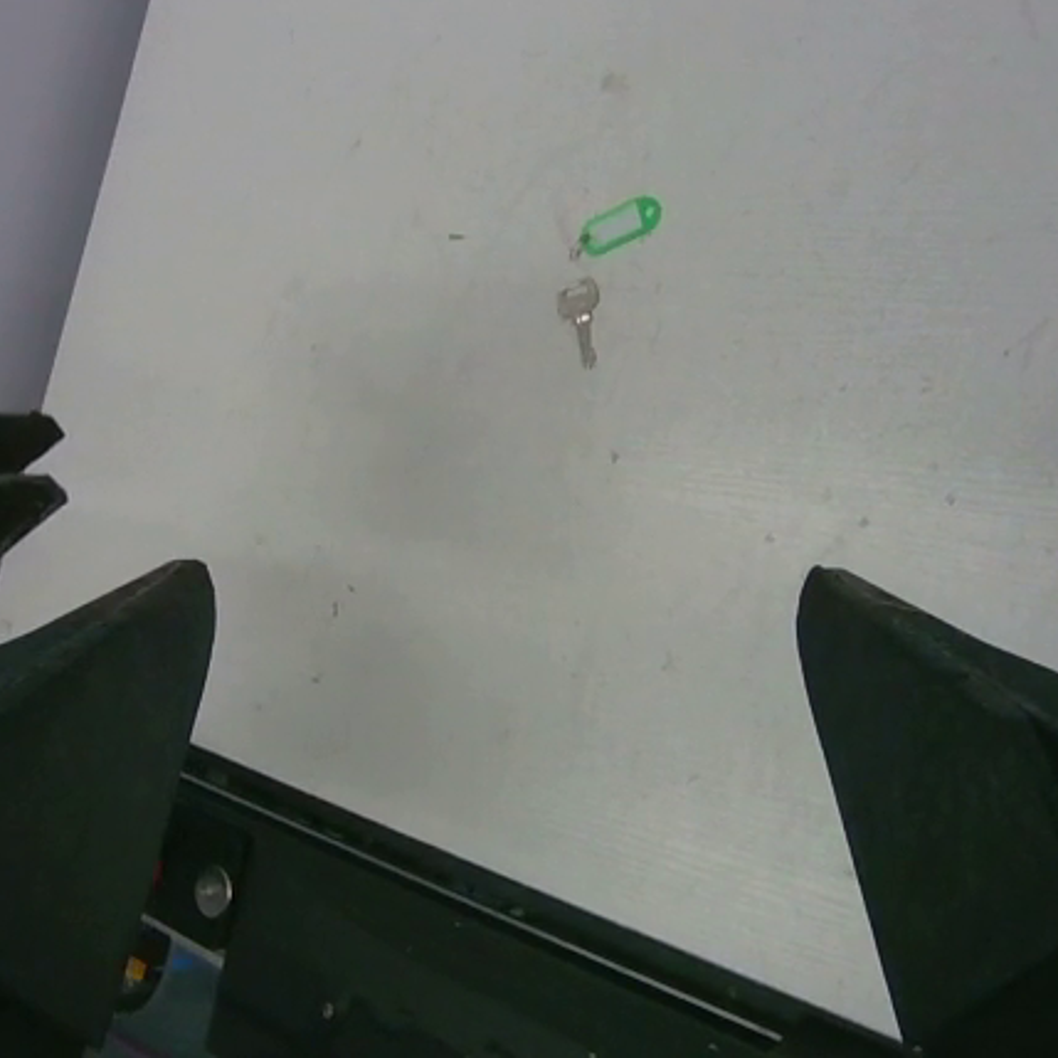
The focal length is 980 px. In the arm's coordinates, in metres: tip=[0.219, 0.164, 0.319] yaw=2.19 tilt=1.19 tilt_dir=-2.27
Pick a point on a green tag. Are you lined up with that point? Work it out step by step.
Green tag: pixel (630, 220)
Spot straight below the gripper: (908, 666)
Gap right in the image ~ -0.123 m
Gap up in the image ~ 0.243 m
Image right, in the arm's axes = (cos(yaw), sin(yaw)) = (cos(2.19), sin(2.19)) = (-0.580, 0.814)
Image up, in the arm's axes = (-sin(yaw), cos(yaw)) = (-0.814, -0.580)
Move = gap right * image right + gap up * image up = -0.123 * (-0.580, 0.814) + 0.243 * (-0.814, -0.580) = (-0.126, -0.241) m
Goal = tip + move = (0.219, 0.164) + (-0.126, -0.241) = (0.093, -0.077) m
Distance to move = sqrt((-0.126)**2 + (-0.241)**2) = 0.272 m
Lined up (within 0.02 m)? 0.272 >= 0.02, so no
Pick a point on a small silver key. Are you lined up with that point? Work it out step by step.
Small silver key: pixel (573, 304)
Spot straight below the gripper: (908, 666)
Gap right in the image ~ -0.159 m
Gap up in the image ~ 0.201 m
Image right, in the arm's axes = (cos(yaw), sin(yaw)) = (cos(2.19), sin(2.19)) = (-0.580, 0.814)
Image up, in the arm's axes = (-sin(yaw), cos(yaw)) = (-0.814, -0.580)
Move = gap right * image right + gap up * image up = -0.159 * (-0.580, 0.814) + 0.201 * (-0.814, -0.580) = (-0.071, -0.246) m
Goal = tip + move = (0.219, 0.164) + (-0.071, -0.246) = (0.148, -0.082) m
Distance to move = sqrt((-0.071)**2 + (-0.246)**2) = 0.256 m
Lined up (within 0.02 m)? 0.256 >= 0.02, so no
